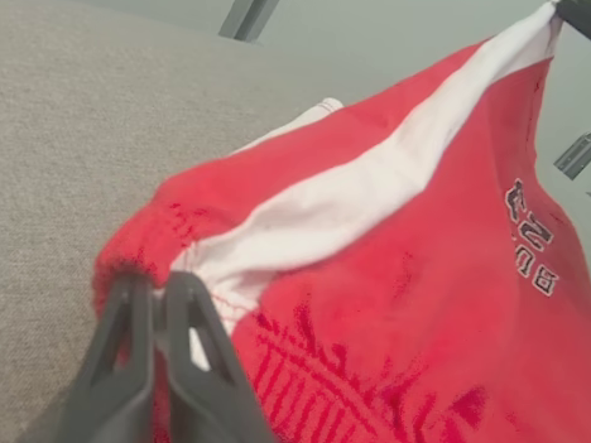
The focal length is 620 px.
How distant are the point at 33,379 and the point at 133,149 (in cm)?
12.3

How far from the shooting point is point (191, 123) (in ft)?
0.969

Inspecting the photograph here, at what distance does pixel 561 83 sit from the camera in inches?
48.72

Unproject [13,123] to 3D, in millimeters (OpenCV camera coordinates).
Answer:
(-106, -38, 221)

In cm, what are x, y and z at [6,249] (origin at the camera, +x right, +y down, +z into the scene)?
(-8.6, 0.8, 17.5)

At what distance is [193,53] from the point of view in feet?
1.216

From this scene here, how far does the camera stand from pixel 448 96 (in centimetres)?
23.5

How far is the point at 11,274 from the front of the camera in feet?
0.557

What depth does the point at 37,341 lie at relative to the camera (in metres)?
0.158

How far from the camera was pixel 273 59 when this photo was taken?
1.440 feet

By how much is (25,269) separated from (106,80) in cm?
14.0

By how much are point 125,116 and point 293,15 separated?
0.620 metres

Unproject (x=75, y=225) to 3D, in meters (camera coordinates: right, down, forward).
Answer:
(-0.073, 0.001, 0.199)

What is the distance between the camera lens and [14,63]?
0.255m

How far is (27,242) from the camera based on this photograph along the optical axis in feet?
0.596
